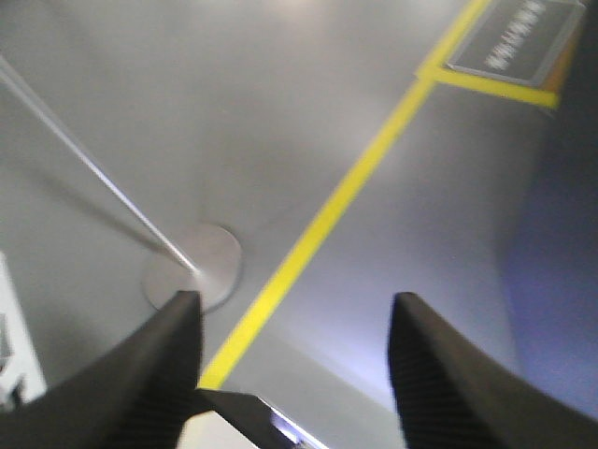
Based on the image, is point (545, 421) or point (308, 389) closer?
point (545, 421)

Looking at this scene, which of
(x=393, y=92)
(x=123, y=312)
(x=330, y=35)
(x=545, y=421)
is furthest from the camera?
(x=330, y=35)

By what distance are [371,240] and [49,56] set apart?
1.813 meters

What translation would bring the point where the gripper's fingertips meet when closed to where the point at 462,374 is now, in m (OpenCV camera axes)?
(0.035, 0.006, -0.018)

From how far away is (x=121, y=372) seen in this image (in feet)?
0.307

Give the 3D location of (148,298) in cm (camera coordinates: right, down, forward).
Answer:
(-42.3, 24.4, 128.3)

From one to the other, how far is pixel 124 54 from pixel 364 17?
103.5 cm

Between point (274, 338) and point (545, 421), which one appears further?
point (274, 338)

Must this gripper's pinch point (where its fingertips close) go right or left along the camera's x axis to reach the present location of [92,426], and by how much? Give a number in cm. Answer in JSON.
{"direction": "left", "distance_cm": 3.7}

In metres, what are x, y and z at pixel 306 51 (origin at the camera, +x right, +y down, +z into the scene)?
(0.017, -0.587, 1.719)

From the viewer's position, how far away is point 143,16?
212.0 centimetres

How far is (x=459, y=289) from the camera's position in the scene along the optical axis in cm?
106.1

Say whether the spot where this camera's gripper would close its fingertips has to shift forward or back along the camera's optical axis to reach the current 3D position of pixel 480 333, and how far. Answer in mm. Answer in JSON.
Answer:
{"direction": "forward", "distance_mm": 917}

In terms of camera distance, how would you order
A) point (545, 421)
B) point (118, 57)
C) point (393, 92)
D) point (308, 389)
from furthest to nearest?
point (118, 57) > point (393, 92) > point (308, 389) > point (545, 421)

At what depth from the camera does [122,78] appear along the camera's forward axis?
1907 mm

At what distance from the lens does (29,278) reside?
140.0 cm

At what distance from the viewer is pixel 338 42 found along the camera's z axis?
1.694m

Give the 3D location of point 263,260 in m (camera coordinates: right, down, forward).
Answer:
(-0.105, 0.138, 1.276)

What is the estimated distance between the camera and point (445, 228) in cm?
119.2

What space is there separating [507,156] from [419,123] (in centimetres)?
27.0

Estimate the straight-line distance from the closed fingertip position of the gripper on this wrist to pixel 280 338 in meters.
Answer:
1.072

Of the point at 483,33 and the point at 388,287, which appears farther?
the point at 483,33

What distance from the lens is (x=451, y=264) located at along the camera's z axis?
113.4 cm

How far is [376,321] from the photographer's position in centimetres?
110.8

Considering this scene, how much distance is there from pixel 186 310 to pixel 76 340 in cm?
132.1

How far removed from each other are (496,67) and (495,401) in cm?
156.6

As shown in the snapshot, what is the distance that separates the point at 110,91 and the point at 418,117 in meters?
1.227
